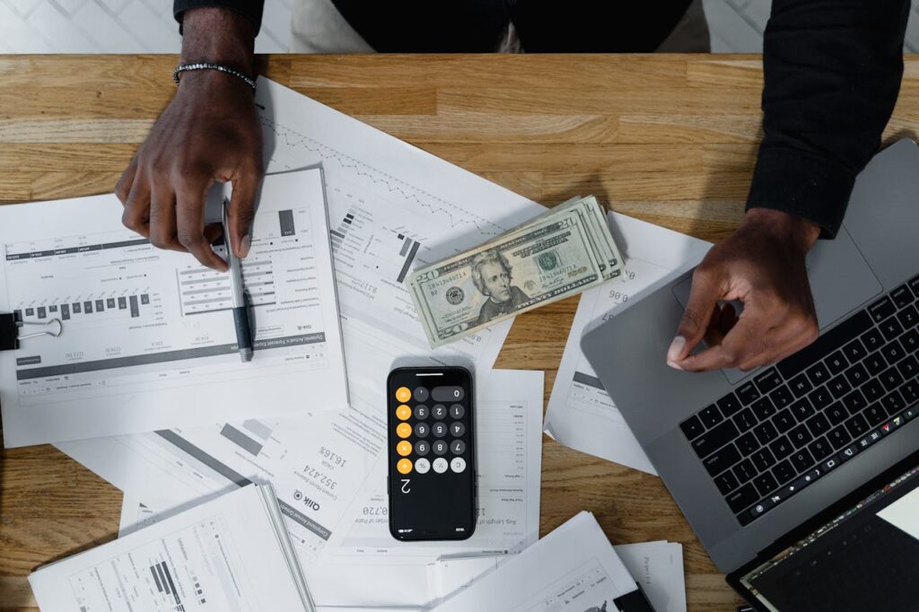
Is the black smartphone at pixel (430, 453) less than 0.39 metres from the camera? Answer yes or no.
no
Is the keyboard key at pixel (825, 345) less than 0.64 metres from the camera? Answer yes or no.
no
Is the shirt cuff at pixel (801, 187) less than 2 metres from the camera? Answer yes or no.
yes
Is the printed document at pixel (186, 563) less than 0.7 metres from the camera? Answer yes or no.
no
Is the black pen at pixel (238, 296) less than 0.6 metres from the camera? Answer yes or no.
no
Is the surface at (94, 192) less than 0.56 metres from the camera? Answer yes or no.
no
